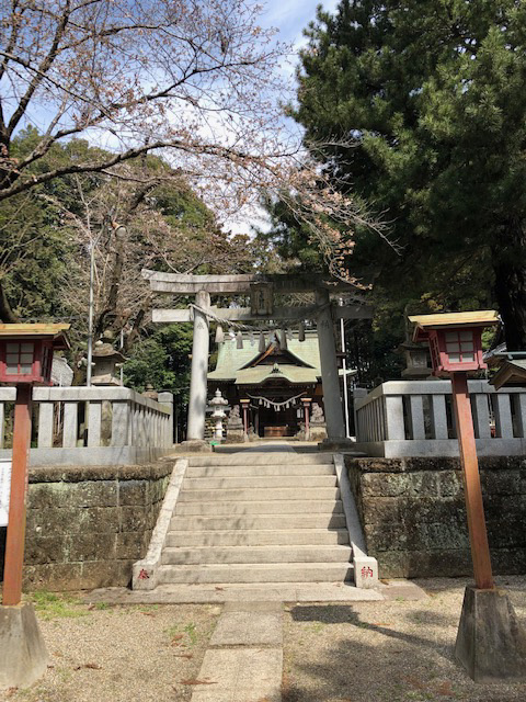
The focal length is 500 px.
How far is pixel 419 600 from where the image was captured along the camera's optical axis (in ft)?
15.9

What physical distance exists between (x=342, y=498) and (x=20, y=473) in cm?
429

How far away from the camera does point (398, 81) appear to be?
8.59 m

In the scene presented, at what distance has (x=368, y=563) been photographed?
5363 mm

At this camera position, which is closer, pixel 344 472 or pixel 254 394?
pixel 344 472

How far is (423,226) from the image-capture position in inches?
301

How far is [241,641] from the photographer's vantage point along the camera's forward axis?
3.88m

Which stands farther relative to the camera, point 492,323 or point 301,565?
point 301,565

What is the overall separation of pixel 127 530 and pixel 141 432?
6.05ft

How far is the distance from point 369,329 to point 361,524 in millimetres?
31860

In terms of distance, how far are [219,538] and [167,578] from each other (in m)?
0.85

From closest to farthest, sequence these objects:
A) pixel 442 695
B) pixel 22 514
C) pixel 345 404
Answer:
1. pixel 442 695
2. pixel 22 514
3. pixel 345 404

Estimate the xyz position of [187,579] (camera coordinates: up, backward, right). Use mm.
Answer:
(-2563, -5570, -842)

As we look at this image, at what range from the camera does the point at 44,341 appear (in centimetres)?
396

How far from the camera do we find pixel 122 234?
10250 mm

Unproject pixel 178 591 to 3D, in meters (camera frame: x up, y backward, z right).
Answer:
(-2.55, -5.26, -0.90)

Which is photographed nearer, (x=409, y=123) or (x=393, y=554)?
(x=393, y=554)

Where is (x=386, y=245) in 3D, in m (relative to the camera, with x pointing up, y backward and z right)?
(1.82, -8.53, 2.12)

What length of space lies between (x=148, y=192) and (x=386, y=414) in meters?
6.51

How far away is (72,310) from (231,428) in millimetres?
8548

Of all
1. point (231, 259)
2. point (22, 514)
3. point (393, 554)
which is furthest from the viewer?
point (231, 259)

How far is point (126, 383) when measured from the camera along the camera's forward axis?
29.4m

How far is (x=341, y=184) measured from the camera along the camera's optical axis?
29.5 ft
